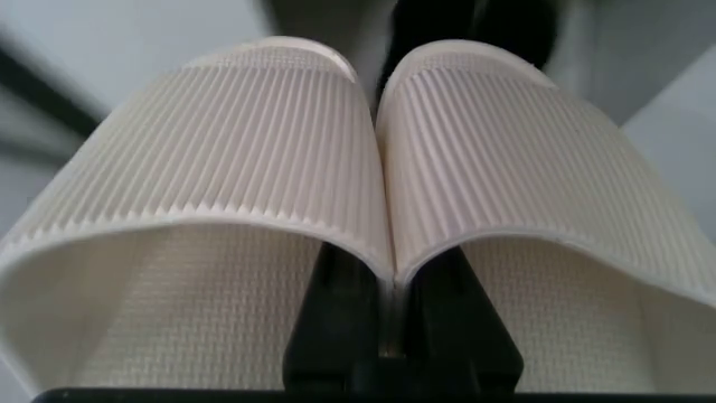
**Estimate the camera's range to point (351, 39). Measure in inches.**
10.0

